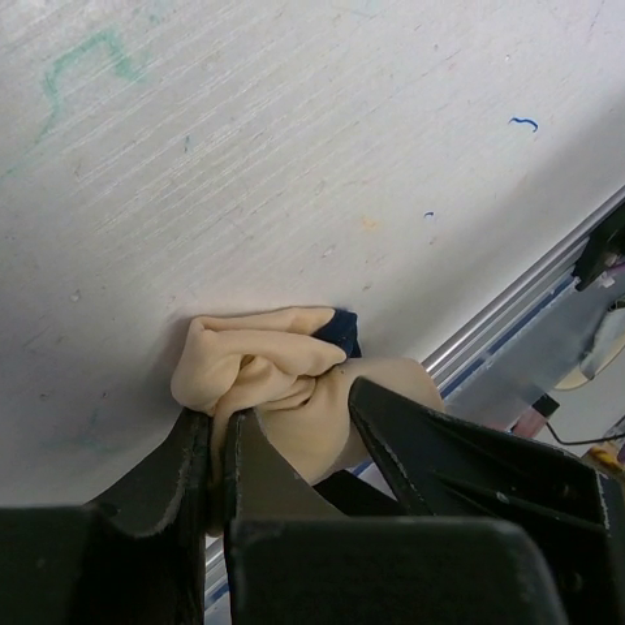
How far sideways must you move the gripper to be aligned with the tan cloth @ <262, 363>, in cm? Digits only. Count right as positive. Answer: 1.0
